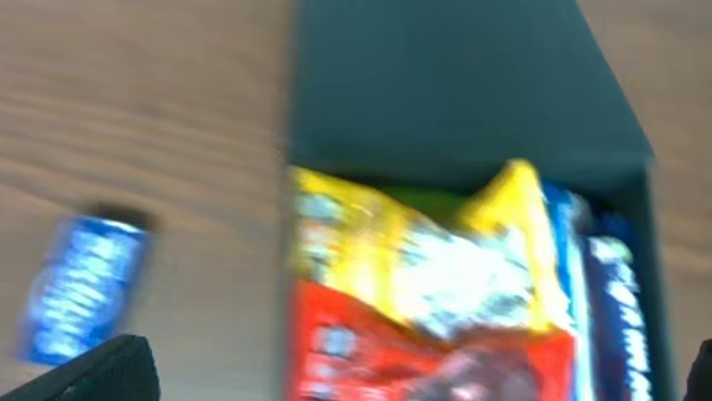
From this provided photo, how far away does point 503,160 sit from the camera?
301 mm

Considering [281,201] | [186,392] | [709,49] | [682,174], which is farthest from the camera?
[709,49]

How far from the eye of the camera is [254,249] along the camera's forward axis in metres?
0.36

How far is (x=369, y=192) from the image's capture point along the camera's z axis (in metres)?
0.31

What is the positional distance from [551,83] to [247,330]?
0.755 feet

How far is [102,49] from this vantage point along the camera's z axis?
37.5cm

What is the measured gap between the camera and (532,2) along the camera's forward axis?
1.294ft

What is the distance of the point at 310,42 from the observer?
342 mm

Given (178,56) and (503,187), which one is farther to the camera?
(178,56)

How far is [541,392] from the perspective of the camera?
0.28 meters

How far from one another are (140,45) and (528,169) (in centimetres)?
25.3

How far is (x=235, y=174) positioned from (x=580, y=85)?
218 millimetres

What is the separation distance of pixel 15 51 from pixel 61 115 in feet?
0.17

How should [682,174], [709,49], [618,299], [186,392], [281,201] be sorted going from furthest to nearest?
[709,49]
[682,174]
[281,201]
[186,392]
[618,299]

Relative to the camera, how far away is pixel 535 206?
306mm

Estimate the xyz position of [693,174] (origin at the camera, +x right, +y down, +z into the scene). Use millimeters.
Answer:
(243, -18, 394)

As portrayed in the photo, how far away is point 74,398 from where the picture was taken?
81 millimetres

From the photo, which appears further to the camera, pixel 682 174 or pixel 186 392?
pixel 682 174

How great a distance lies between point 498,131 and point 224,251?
0.17 m

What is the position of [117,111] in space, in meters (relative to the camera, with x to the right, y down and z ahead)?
(-0.144, -0.055, 0.367)

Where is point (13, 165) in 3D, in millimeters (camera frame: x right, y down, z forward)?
(-196, -21, 355)

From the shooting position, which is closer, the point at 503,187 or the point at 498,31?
the point at 503,187

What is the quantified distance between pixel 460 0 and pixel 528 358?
23.7 centimetres
